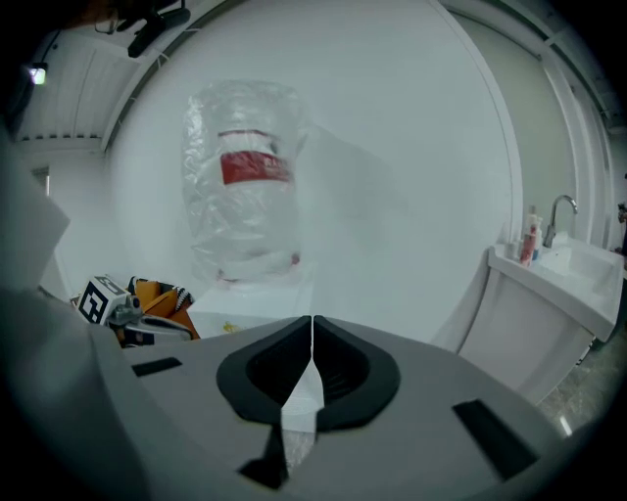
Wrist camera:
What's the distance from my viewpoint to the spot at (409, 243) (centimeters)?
Maybe 43.6 centimeters.

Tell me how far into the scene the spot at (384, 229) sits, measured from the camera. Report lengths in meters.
Somewhere near 0.441 meters.

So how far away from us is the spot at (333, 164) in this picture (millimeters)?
422 millimeters, roughly.

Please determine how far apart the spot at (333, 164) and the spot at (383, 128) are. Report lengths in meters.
0.202 meters or so.

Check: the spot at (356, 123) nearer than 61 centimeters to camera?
yes

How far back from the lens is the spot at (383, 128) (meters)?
About 0.363 meters.

